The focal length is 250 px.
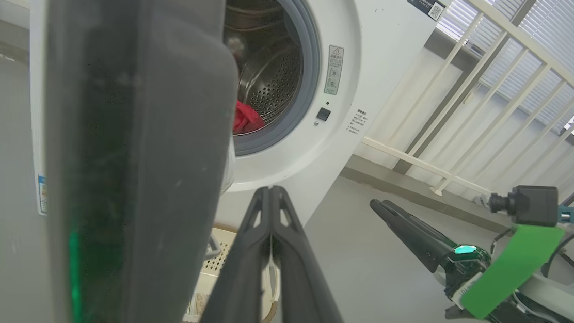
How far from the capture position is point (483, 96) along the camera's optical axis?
133.9cm

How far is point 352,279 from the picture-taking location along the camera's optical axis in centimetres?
83.1

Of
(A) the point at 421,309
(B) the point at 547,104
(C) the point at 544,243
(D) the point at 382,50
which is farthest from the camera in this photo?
(B) the point at 547,104

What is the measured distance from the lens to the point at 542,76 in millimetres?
1299

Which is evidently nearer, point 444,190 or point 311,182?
point 311,182

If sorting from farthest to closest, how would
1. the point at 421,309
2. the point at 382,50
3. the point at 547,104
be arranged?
the point at 547,104 → the point at 421,309 → the point at 382,50

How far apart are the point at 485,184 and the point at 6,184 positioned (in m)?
2.187

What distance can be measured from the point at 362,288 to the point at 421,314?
206 millimetres

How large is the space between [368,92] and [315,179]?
0.660ft

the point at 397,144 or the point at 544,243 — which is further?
the point at 397,144

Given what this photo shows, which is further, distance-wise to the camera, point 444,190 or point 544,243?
point 444,190

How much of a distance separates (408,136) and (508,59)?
1.913ft

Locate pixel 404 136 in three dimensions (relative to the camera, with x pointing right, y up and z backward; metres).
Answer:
(0.671, 0.141, -1.487)

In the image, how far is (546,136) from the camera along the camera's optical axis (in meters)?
1.474

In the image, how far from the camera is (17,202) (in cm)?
54.4

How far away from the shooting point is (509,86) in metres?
1.325

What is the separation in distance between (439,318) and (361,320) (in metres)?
0.321

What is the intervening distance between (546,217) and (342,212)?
975mm

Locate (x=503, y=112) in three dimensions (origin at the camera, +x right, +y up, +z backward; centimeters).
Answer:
(115.2, 26.4, -138.1)

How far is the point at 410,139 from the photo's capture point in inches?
58.88

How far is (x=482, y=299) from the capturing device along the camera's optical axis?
0.197 metres

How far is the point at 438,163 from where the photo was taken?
1.525 meters

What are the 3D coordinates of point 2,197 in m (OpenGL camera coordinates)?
(-0.685, -0.089, -0.536)
